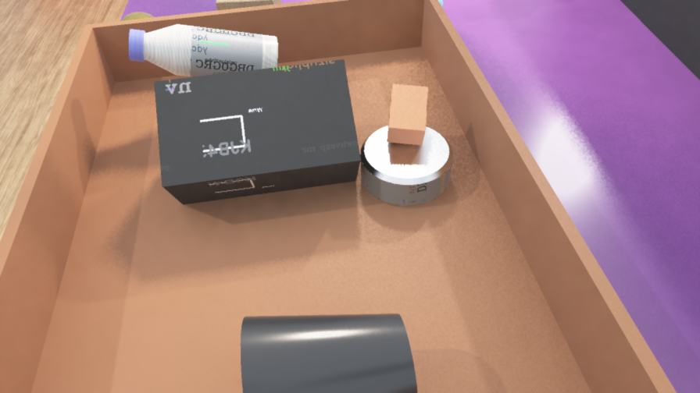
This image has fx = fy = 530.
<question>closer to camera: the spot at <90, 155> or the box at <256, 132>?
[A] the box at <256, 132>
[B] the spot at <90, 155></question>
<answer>A</answer>
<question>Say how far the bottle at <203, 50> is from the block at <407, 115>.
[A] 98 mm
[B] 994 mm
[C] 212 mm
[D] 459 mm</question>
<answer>C</answer>
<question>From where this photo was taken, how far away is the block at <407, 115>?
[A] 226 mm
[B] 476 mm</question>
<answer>B</answer>
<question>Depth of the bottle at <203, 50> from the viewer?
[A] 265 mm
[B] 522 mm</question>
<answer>B</answer>
